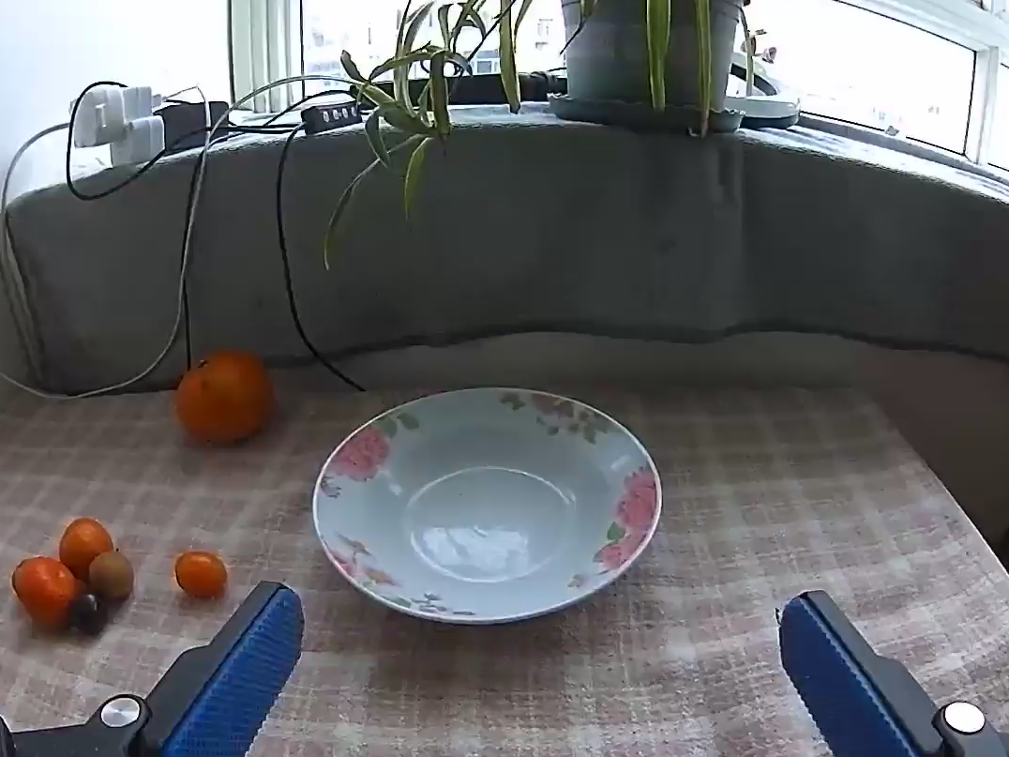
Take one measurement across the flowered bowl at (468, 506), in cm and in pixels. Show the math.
Physical span ≈ 17.6 cm
Edge pixels: (313, 506), (659, 506)
Span in pixels = 659 - 313 = 346 px
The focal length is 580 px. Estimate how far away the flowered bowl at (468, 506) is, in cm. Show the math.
Depth = focal length · physical span / span in pixels = 580 · 17.6 / 346 = 29.5 cm
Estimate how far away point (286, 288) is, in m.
0.41
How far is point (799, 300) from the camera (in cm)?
41.6
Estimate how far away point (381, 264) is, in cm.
40.4
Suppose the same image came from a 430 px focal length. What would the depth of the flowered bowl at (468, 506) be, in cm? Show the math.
Depth = focal length · physical span / span in pixels = 430 · 17.6 / 346 = 21.9 cm
